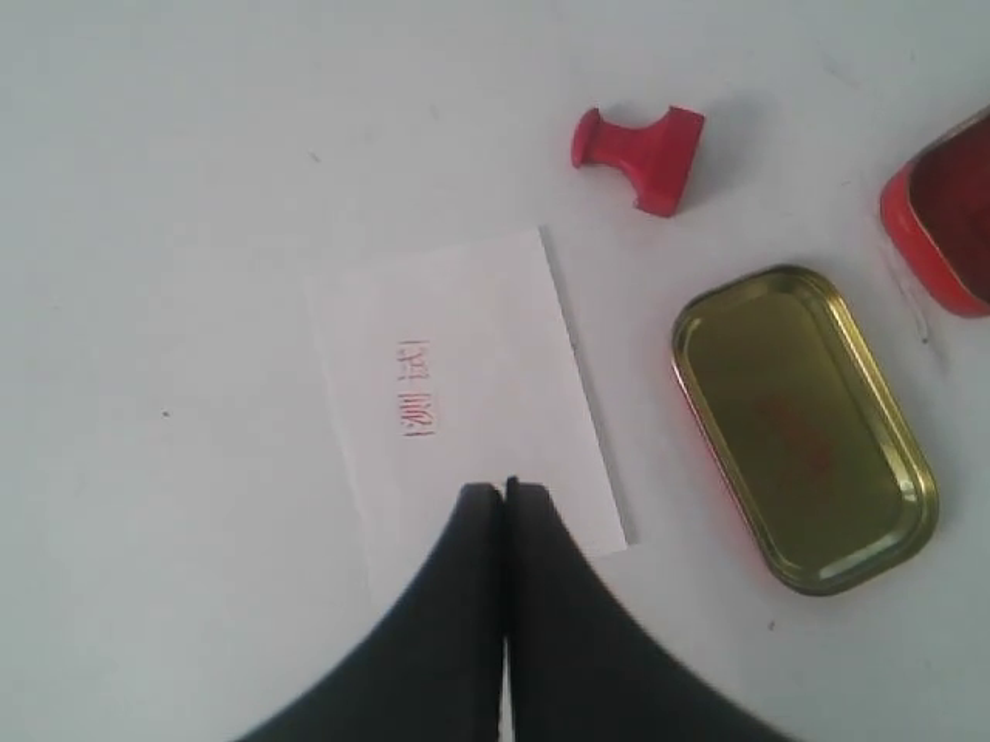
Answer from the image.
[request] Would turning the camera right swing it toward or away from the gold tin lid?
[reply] toward
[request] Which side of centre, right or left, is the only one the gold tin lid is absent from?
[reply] left
